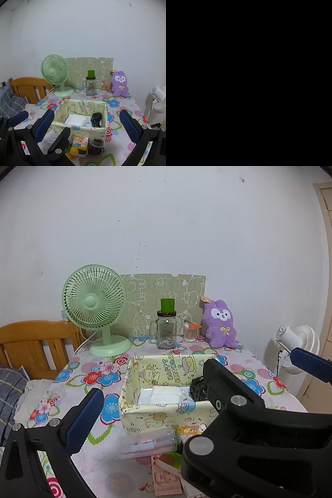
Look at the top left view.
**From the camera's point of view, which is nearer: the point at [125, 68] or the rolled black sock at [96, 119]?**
The rolled black sock at [96, 119], by the look of it.

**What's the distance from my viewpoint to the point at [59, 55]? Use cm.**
I'd estimate 46.9 centimetres.

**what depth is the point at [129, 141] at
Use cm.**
Depth: 20.2 centimetres.

